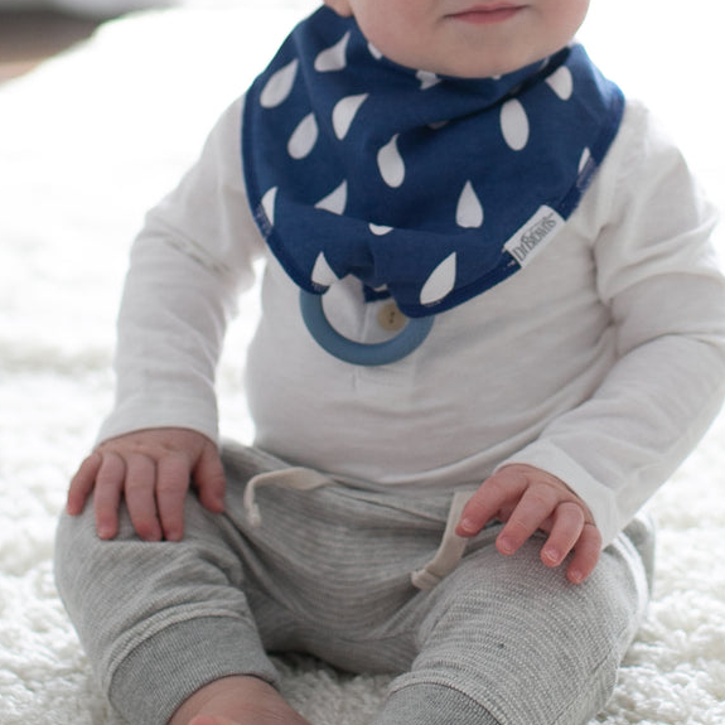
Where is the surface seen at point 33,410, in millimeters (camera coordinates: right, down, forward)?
(-228, 33, 1151)

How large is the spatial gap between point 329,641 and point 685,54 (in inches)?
72.5

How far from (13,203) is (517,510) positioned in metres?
1.08

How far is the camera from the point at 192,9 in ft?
9.87

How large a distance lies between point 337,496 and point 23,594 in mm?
191

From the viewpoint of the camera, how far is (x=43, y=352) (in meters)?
1.25

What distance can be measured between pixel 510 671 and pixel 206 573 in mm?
163

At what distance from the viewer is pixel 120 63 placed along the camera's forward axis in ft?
8.12

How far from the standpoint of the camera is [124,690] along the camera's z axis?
2.41 ft

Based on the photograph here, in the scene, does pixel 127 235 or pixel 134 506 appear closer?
pixel 134 506

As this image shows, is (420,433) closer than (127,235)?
Yes

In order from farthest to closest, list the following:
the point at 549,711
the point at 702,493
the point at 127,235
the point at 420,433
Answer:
the point at 127,235, the point at 702,493, the point at 420,433, the point at 549,711

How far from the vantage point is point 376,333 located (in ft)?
2.73

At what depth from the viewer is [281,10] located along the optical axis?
2984mm

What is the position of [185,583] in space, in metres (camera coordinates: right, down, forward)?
(-0.08, 0.10, 0.77)

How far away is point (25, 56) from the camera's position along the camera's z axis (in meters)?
2.61

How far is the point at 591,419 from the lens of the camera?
30.4 inches

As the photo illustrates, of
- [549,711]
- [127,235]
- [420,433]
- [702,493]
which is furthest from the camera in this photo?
[127,235]

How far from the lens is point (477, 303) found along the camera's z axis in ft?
2.69

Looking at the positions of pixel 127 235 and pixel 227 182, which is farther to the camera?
pixel 127 235

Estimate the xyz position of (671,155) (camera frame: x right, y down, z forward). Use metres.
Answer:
(0.16, -0.10, 0.82)

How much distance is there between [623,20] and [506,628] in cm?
224

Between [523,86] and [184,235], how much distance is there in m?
0.21
